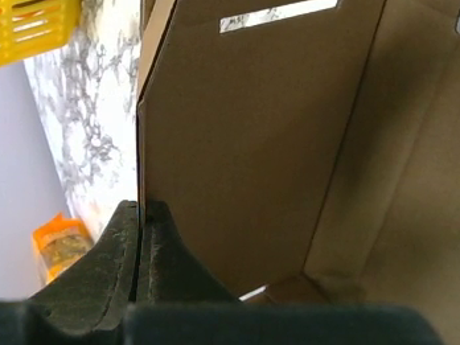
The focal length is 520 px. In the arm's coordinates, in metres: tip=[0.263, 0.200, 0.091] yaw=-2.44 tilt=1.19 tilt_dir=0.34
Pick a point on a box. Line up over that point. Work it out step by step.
Box: pixel (352, 151)
Spot straight below the gripper: (358, 156)
Error right in the image ≈ -0.004 m
Error up in the image ≈ 0.000 m
Image right, in the arm's axes = (cos(yaw), sin(yaw)) = (cos(-2.44), sin(-2.44)) = (-0.764, -0.645)
Image up, in the arm's axes = (-sin(yaw), cos(yaw)) = (0.645, -0.764)
Move = error right · image right + error up · image up = -0.004 · (-0.764, -0.645) + 0.000 · (0.645, -0.764) = (0.003, 0.003) m
New position = tip + move = (0.263, 0.200) + (0.003, 0.003) = (0.266, 0.203) m
Length of the move = √(0.003² + 0.003²) = 0.004 m
Lined up before moving (within 0.02 m)? 0.004 < 0.02, so yes
